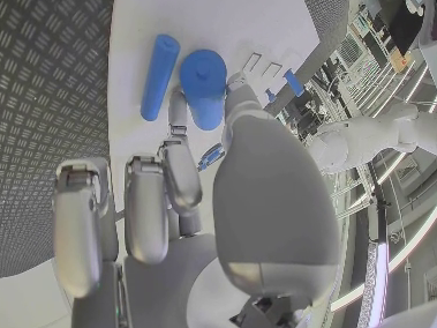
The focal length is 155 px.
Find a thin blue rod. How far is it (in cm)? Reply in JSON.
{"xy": [159, 75], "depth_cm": 8.5}
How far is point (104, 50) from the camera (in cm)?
6.9
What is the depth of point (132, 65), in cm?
8.5
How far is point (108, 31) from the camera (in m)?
0.063
